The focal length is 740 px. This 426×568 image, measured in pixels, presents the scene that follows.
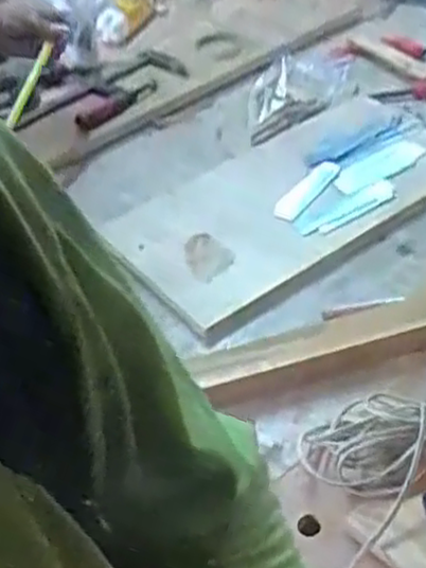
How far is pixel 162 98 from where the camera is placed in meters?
1.366

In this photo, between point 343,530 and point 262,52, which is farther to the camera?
point 262,52

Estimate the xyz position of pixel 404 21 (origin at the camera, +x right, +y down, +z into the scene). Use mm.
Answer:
(401, -536, 1590)

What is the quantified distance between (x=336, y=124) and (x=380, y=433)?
62.5 cm

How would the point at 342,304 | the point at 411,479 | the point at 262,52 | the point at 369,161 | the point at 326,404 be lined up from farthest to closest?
the point at 262,52
the point at 369,161
the point at 342,304
the point at 326,404
the point at 411,479

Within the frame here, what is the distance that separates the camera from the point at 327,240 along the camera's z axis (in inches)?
36.79

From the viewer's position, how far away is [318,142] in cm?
114.9

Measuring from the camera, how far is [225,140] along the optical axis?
1.251 m

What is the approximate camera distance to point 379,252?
936mm

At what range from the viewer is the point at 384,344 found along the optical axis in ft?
2.578

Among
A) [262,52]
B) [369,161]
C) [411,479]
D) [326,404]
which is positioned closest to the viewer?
[411,479]

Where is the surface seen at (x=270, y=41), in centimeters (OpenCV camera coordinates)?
(11.2, -43.4, 143.0)

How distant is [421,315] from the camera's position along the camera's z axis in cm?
79.2

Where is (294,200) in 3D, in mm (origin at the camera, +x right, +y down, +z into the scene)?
(111, -109, 1012)

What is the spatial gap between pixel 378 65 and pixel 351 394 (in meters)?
0.721

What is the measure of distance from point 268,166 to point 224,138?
12.7 cm

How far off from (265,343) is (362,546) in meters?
0.283

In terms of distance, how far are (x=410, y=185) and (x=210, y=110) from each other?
41.3 cm

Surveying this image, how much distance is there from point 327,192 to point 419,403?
397 millimetres

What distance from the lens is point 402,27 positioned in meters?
1.607

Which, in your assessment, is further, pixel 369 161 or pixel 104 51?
pixel 104 51

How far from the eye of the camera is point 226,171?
1.194 m

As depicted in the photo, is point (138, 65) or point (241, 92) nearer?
point (241, 92)
